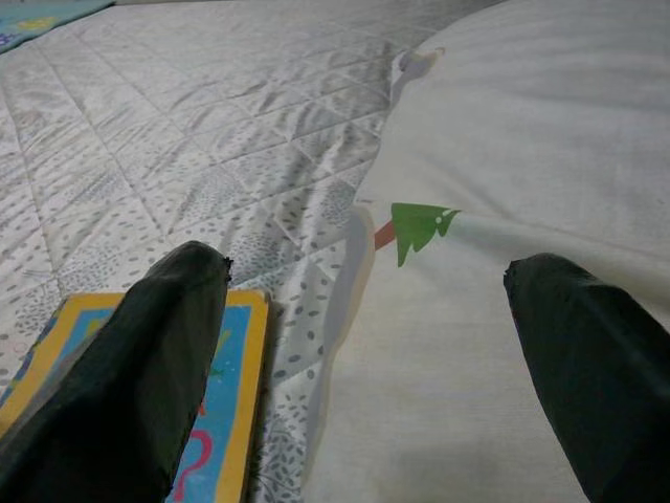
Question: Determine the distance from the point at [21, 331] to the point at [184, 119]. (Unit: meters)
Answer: 0.398

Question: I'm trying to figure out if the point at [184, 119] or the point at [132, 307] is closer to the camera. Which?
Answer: point at [132, 307]

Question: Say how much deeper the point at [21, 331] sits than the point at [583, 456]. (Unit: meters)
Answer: 0.274

